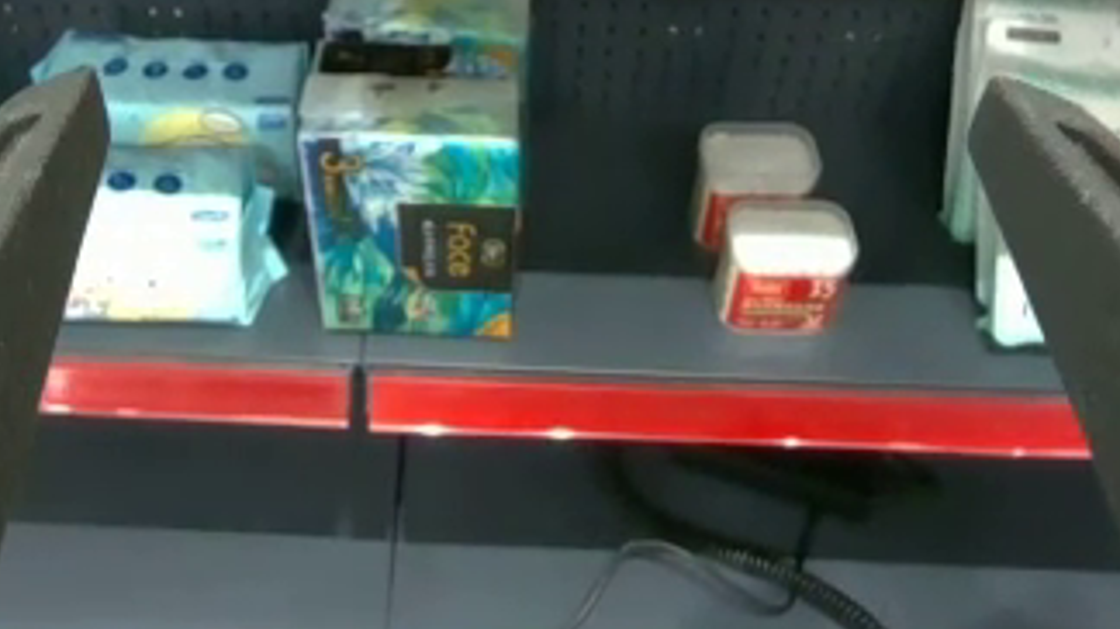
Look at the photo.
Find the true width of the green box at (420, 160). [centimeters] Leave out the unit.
13.0
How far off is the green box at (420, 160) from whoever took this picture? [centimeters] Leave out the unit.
66.8
